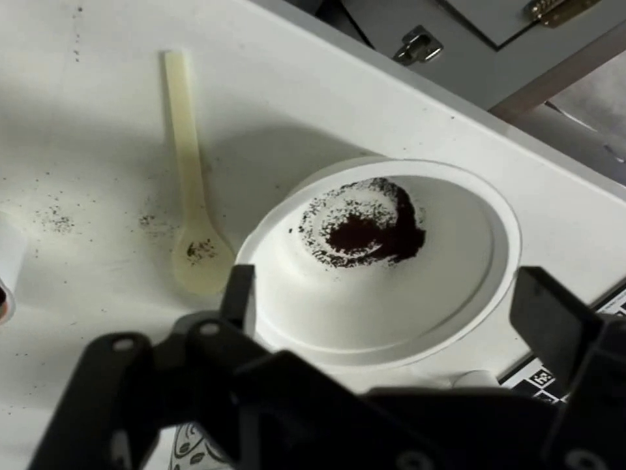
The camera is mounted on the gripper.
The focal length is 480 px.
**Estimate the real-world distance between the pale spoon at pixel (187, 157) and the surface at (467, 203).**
6.0 inches

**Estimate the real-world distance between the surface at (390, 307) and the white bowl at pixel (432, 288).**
1.2 inches

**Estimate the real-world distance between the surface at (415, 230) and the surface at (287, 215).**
4.6 inches

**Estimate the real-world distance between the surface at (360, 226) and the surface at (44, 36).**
7.5 inches

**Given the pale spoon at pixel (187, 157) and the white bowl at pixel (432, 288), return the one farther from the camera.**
The white bowl

